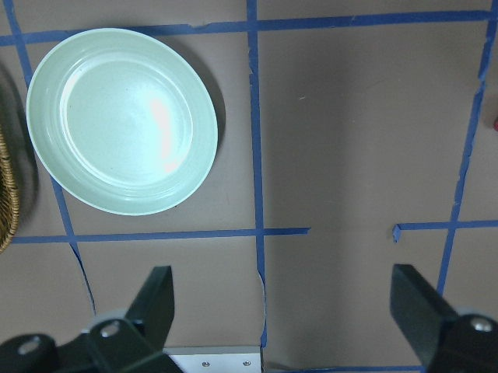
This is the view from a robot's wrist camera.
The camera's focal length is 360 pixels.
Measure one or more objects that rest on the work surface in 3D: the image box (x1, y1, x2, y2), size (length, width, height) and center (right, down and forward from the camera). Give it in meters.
light green plate: [26, 29, 217, 215], [0.190, 0.189, 0.023], [-0.131, -0.063, 0.391] m

